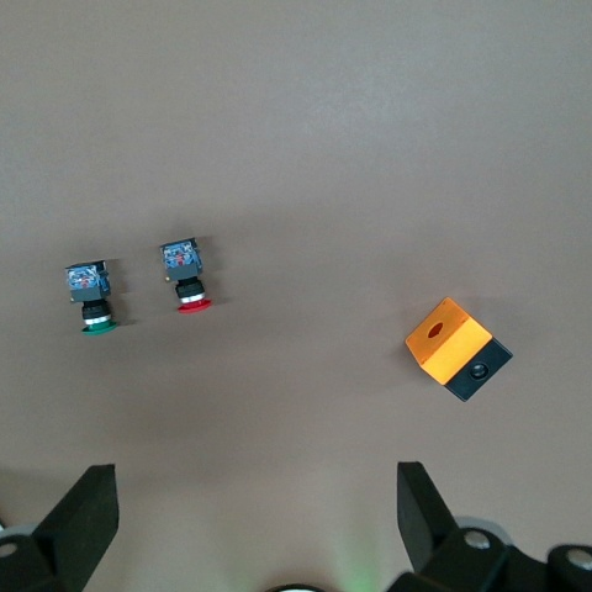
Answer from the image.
Q: how wide the orange block is?
[a] 71 mm [b] 41 mm [c] 24 mm
A: a
